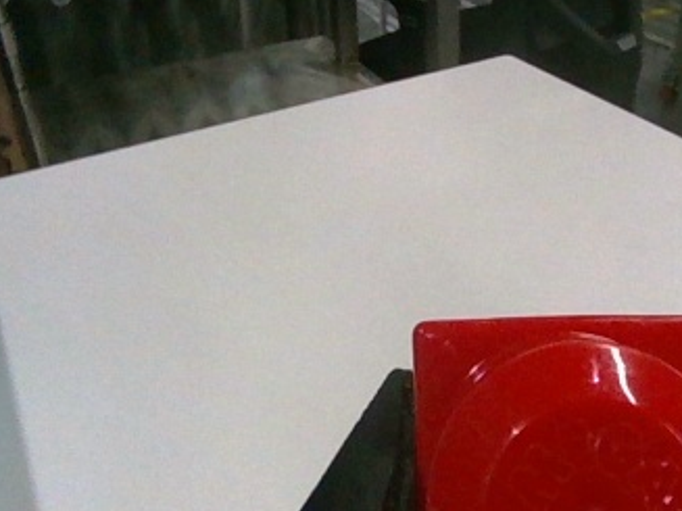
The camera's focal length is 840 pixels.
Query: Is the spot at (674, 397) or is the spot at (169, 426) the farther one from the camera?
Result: The spot at (169, 426)
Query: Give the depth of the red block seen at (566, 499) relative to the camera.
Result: 6.8cm
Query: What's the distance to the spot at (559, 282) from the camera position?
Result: 56.4cm
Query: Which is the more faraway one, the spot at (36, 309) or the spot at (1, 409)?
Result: The spot at (36, 309)
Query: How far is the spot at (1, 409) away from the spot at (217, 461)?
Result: 13.3cm
